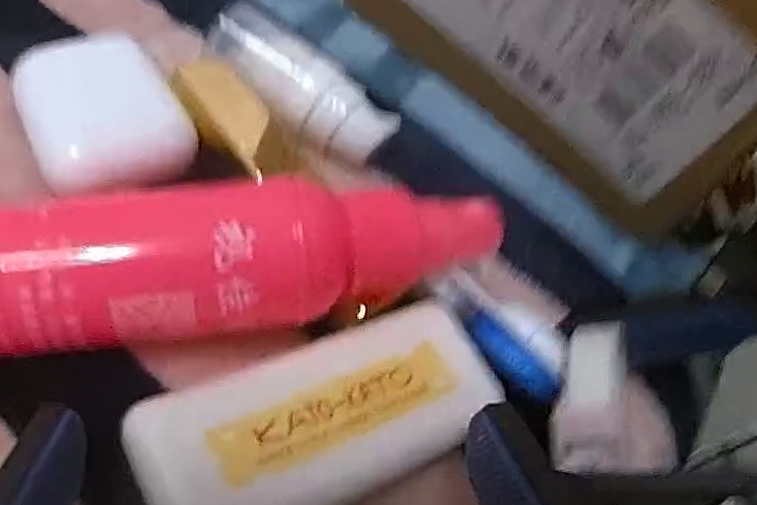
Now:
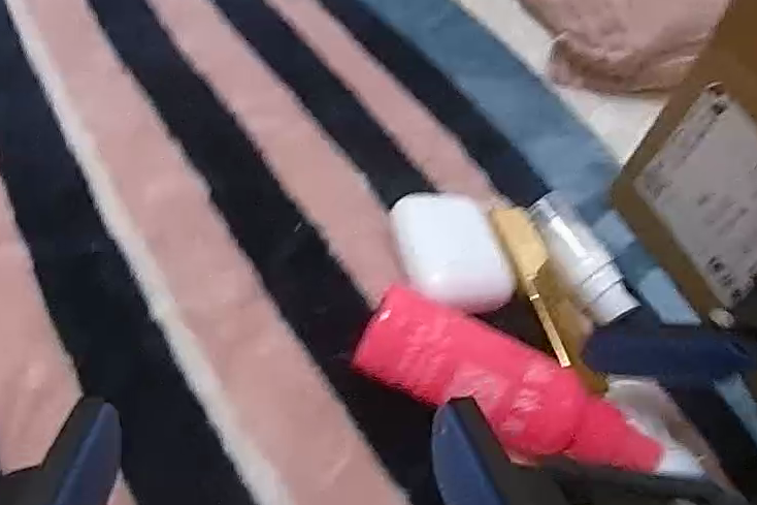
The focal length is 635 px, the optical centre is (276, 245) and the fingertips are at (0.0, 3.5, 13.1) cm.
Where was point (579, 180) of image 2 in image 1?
out of view
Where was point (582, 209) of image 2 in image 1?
[304, 24]
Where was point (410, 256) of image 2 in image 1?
[36, 129]
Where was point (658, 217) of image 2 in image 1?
[416, 10]
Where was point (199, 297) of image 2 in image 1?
out of view
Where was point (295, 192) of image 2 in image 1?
out of view
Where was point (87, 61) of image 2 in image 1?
out of view
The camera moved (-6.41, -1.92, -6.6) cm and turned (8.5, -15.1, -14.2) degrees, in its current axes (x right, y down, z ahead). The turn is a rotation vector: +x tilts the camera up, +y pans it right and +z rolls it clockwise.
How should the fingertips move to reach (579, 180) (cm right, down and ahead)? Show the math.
In image 1: out of view, so can't triangulate
Depth by eye ≈ 30.1 cm
Right of the camera ≈ 15.7 cm
Down from the camera ≈ -3.4 cm
Offset = (right, down, depth) - fingertips = (15.7, -3.4, 30.1) - (0.0, 3.5, 13.1) = (15.7, -6.9, 17.0) cm
Between the fingers? no
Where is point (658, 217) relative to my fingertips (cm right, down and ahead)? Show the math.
In image 1: (416, 10)
Lens distortion: too large to triangulate
Depth by eye ≈ 26.9 cm
Right of the camera ≈ 18.6 cm
Down from the camera ≈ -1.4 cm
Offset = (right, down, depth) - fingertips = (18.6, -1.4, 26.9) - (0.0, 3.5, 13.1) = (18.6, -4.9, 13.8) cm
Between the fingers? no
